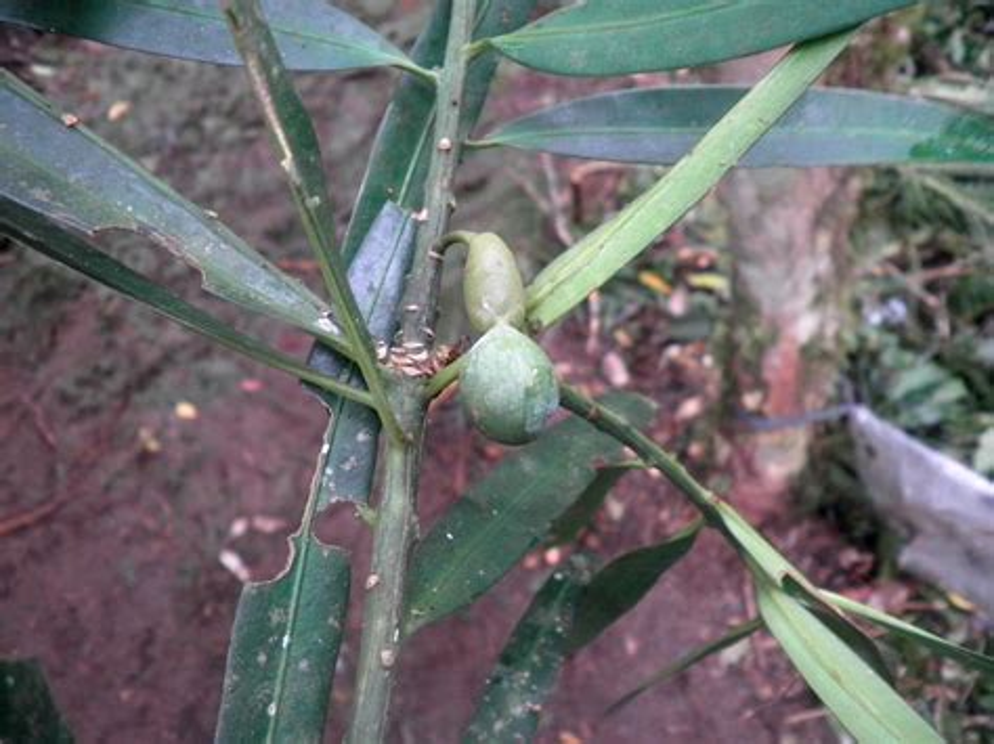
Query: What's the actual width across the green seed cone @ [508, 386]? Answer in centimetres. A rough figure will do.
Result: ~2 centimetres
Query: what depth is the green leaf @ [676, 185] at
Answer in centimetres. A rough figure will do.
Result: ~32 centimetres
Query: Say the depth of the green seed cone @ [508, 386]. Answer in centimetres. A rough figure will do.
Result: ~30 centimetres
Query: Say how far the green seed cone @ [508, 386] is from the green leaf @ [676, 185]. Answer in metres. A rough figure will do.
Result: ~0.05 metres
